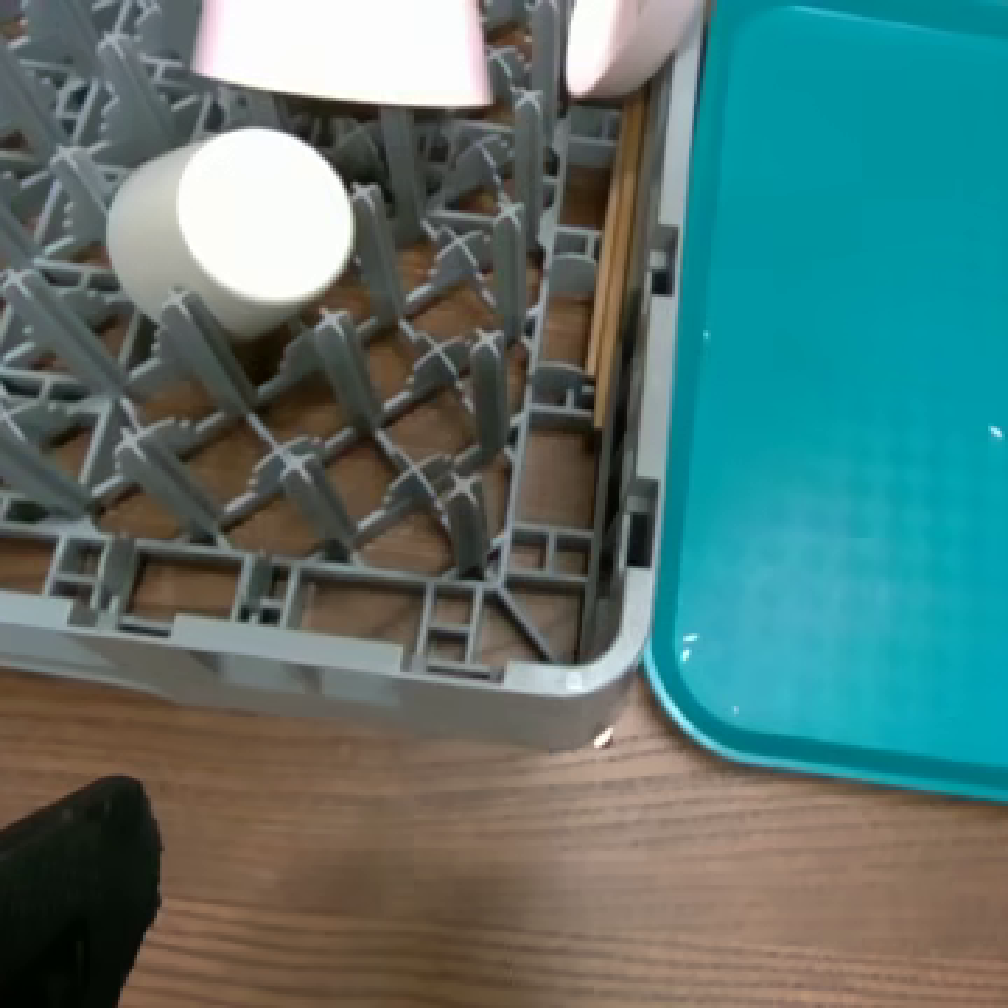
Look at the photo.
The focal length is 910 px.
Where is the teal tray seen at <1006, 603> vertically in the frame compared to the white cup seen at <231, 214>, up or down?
down

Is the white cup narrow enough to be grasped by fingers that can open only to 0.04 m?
no

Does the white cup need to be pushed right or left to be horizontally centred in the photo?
right

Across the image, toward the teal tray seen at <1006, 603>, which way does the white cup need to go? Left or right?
right

